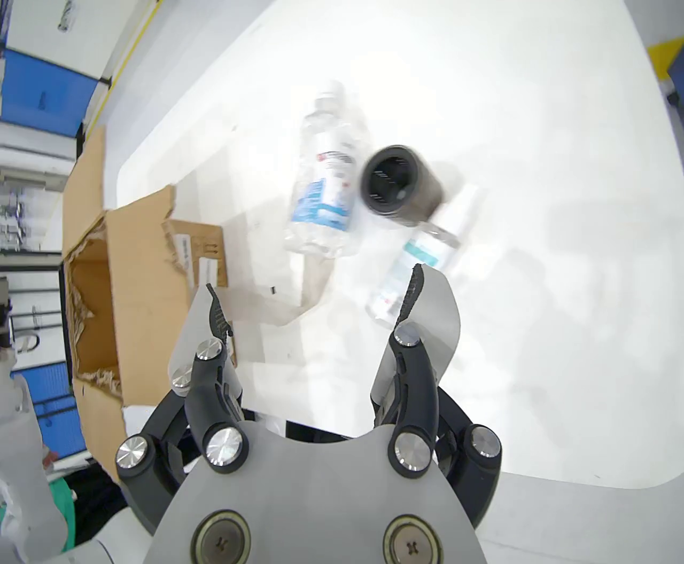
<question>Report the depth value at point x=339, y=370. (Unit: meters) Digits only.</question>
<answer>0.301</answer>
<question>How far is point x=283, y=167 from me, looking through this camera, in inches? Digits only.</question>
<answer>13.8</answer>
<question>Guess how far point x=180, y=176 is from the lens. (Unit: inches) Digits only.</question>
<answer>20.1</answer>
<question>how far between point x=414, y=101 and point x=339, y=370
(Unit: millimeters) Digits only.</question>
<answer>300</answer>
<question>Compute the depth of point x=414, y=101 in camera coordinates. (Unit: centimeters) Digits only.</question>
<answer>24.7</answer>
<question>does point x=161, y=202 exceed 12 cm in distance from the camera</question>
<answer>yep</answer>
